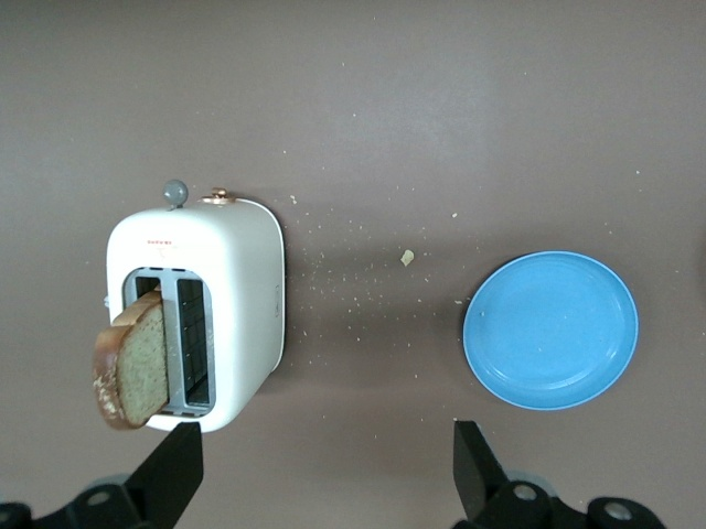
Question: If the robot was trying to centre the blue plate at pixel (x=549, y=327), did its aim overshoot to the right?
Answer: No.

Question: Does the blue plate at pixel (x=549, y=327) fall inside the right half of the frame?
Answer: Yes.

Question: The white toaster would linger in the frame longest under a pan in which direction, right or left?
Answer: Left.

